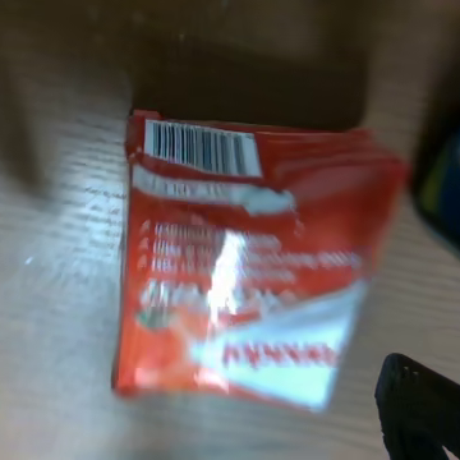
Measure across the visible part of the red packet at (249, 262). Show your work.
Actual size ≈ 6.3 cm
Edges: (125, 252), (371, 273)
Size in pixels = √((371 - 125)² + (273 - 252)²) = 247 px
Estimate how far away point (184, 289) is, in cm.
10.4
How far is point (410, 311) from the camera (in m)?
0.156
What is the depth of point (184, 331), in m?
0.111
